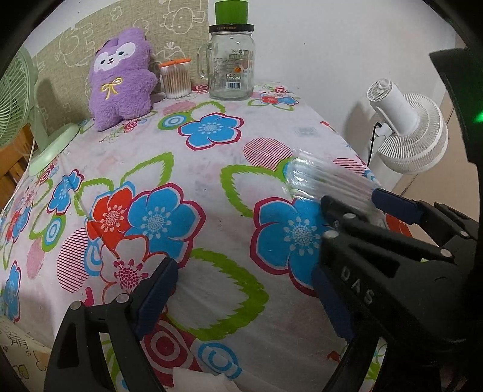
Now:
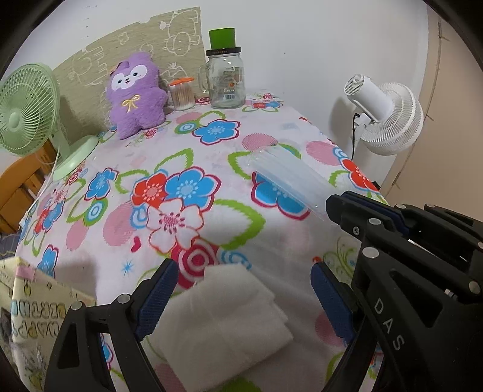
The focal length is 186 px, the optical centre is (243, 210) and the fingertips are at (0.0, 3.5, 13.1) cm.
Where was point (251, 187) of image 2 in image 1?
[251, 232]
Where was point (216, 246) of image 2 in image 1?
[190, 336]
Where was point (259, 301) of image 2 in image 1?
out of view
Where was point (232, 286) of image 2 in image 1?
out of view
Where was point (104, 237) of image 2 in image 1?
[58, 274]
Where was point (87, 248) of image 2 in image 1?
[43, 282]
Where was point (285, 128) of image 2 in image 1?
[302, 134]
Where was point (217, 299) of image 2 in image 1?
out of view
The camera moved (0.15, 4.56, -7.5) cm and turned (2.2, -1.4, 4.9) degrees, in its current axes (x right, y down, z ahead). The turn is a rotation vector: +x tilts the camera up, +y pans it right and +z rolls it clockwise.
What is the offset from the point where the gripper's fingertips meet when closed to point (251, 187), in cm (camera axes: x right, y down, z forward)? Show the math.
In image 1: (251, 232)
Lens distortion: small
With the camera's turn undone = (251, 232) rotated by (-2.2, 1.4, -4.9) degrees = (258, 238)
Shift in y = 238 - 187 = 51 px
Pixels from centre = 238 - 210 = 28 px
Depth = (focal length * move down - pixels from centre * move ahead) / shift = (186 * 4.56 - 28 * (-7.5)) / 51 = (848.16 - (-210)) / 51 = 1058.16 / 51 = 20.7 cm
Right of the camera = (x - centre x) * depth / focal length = (251 - 243) * 20.7 / 186 = 0.9 cm
Down from the camera = (y - centre y) * depth / focal length = (187 - 210) * 20.7 / 186 = -2.6 cm
Offset = (right, down, depth) - fingertips = (0.9, -2.6, 20.7) - (0.0, 3.5, 13.1) = (0.9, -6.1, 7.6) cm
Between the fingers? no
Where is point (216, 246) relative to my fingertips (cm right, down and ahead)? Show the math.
In image 1: (190, 336)
Lens distortion: too large to triangulate
Depth ~ 16.3 cm
Right of the camera = (x - centre x) * depth / focal length = (216 - 243) * 16.3 / 186 = -2.4 cm
Down from the camera = (y - centre y) * depth / focal length = (246 - 210) * 16.3 / 186 = 3.2 cm
Offset = (right, down, depth) - fingertips = (-2.4, 3.2, 16.3) - (0.0, 3.5, 13.1) = (-2.4, -0.3, 3.2) cm
Between the fingers? no
